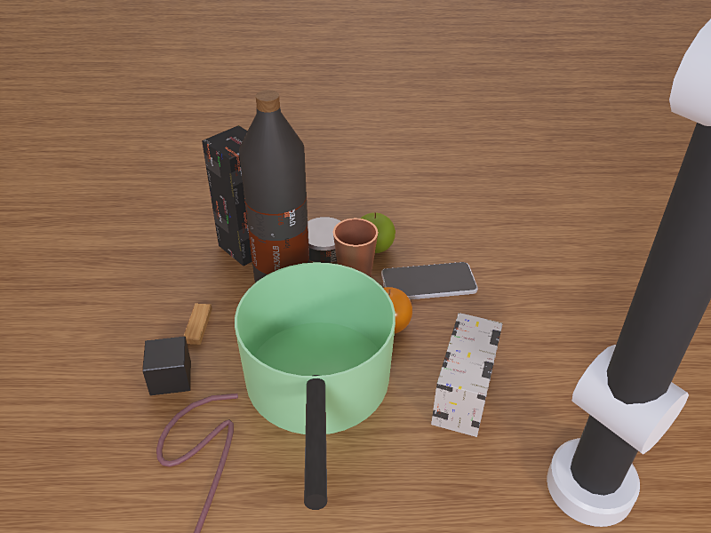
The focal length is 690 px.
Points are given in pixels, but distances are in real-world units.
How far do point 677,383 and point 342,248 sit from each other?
49.4 cm

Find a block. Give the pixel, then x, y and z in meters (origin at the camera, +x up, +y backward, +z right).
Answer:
(197, 323), at (-0.082, -0.985, -0.226)

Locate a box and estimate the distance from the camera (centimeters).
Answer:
(466, 374), 82.8 centimeters

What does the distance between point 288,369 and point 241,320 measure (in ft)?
0.349

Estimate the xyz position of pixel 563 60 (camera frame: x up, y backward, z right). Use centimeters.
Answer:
(50.1, -167.2, 50.5)

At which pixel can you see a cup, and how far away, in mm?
(355,236), 1043 mm

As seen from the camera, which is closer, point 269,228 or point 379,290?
point 379,290

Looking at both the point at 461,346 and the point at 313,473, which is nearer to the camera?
the point at 313,473

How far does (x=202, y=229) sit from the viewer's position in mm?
1167

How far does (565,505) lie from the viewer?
0.775 m

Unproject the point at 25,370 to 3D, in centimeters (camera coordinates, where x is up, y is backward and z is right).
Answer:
(-14.2, -93.4, -44.9)

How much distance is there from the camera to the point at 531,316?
3.347ft

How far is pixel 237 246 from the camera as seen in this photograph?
1078 millimetres

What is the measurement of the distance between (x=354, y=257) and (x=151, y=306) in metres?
0.314

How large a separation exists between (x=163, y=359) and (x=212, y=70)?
93.7 cm

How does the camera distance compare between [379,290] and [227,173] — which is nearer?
[379,290]

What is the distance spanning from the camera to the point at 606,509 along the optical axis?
75.2cm

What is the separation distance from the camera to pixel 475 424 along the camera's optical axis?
0.845 meters

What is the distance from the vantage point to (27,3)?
75.17 inches

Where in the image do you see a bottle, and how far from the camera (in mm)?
(274, 189), 919 mm

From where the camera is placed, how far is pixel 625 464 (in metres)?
0.727
